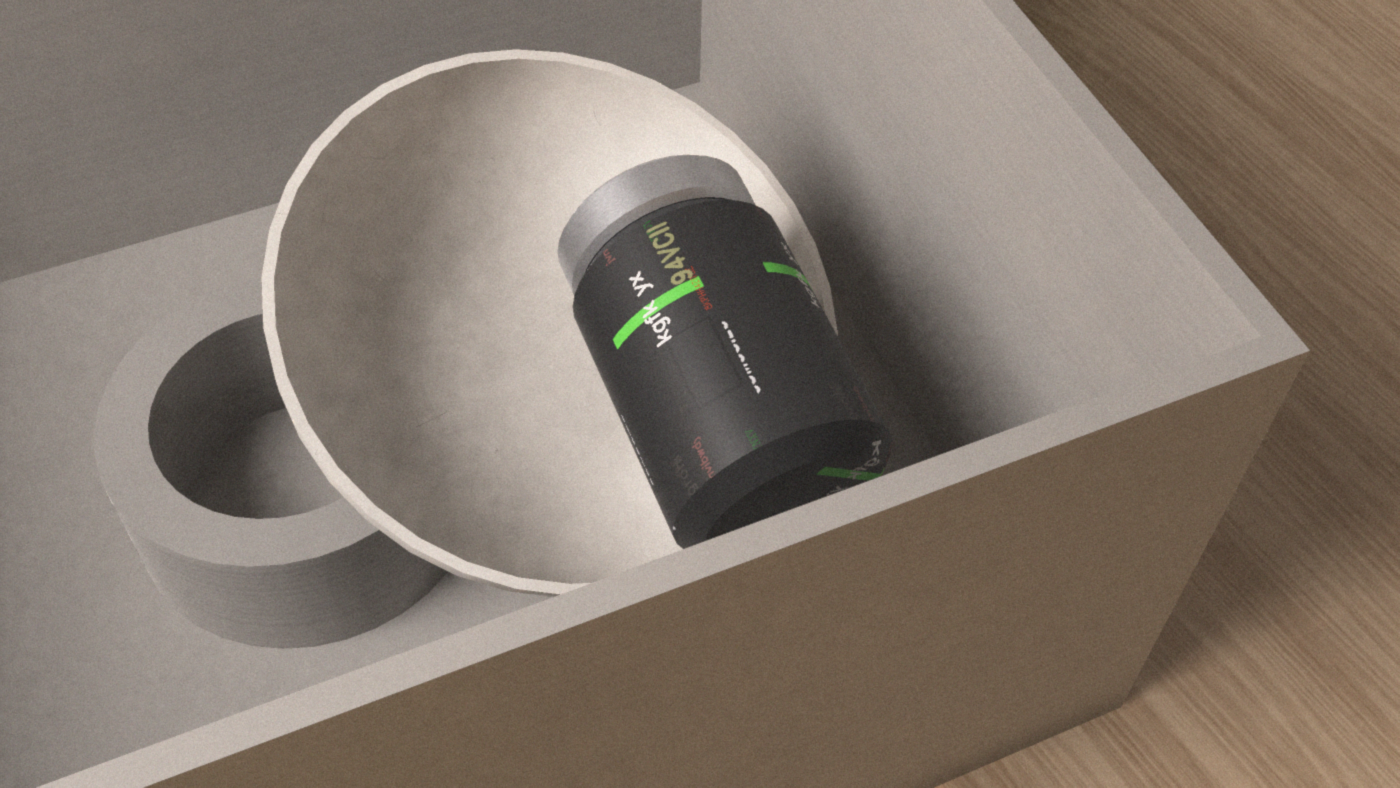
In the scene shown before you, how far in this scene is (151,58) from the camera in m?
0.507

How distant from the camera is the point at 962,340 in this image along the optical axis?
0.468 m

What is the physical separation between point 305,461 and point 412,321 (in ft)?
0.259

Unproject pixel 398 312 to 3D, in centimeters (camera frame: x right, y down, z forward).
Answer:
(-8.8, -2.4, 45.7)

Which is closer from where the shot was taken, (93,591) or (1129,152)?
(1129,152)

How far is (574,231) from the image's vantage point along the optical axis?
1.352ft

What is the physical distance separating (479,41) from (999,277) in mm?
224

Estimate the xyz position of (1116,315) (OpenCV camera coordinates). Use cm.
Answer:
(10.1, -1.9, 38.1)

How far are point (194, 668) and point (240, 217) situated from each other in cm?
18.2

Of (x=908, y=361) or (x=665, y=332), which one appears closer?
(x=665, y=332)

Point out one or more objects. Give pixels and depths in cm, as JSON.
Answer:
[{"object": "bowl", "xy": [478, 311], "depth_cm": 46.6}]

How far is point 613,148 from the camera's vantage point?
474 millimetres

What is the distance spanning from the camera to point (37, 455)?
1.663 feet

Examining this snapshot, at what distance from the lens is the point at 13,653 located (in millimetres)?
465

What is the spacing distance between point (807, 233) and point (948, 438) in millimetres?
89

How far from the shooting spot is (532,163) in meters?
0.474

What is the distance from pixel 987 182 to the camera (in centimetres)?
42.2

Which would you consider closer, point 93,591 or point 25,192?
point 93,591
